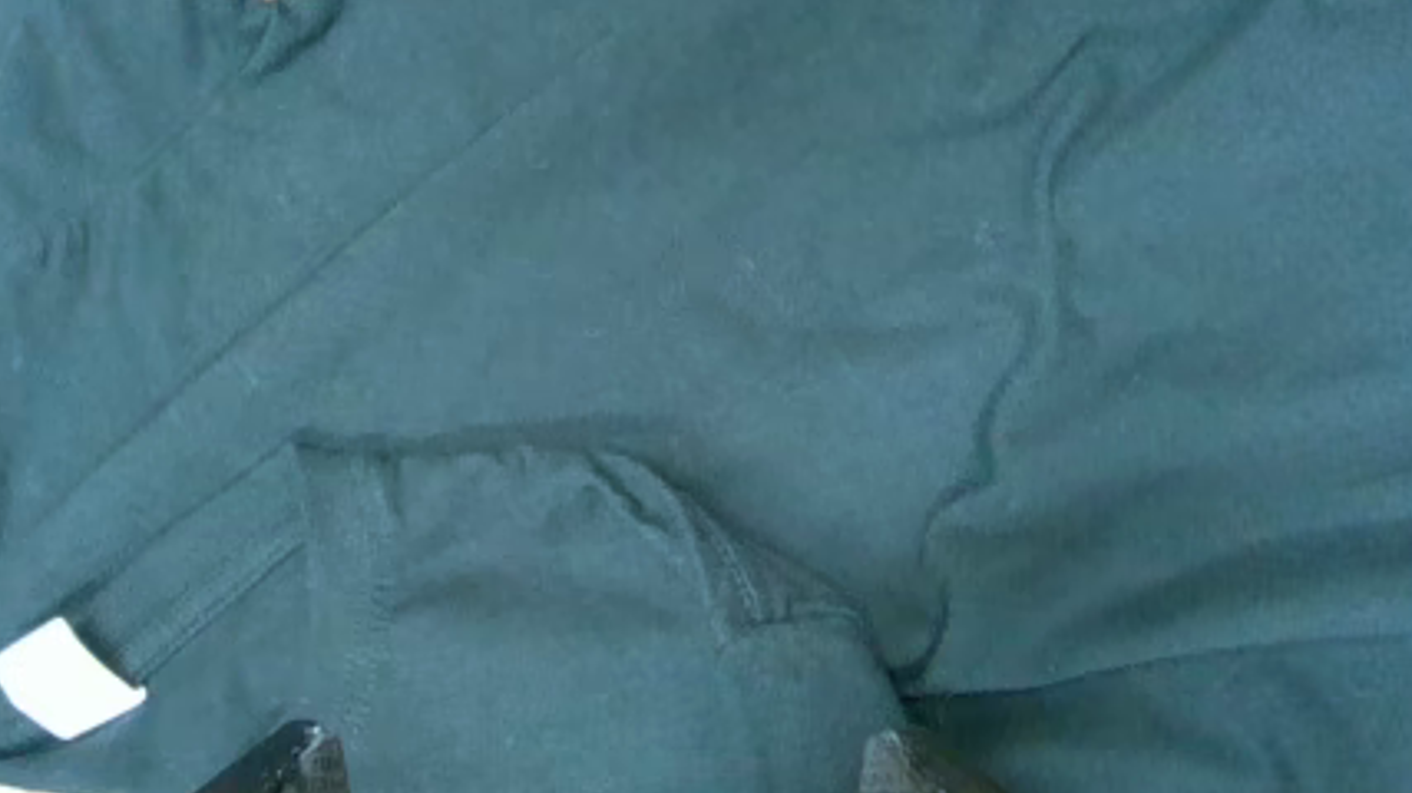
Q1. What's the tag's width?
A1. 1.4 in.

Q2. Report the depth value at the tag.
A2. 12.5 in.

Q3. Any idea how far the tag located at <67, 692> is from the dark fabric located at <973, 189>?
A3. 11.7 in.

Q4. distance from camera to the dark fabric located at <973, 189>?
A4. 11.3 in.

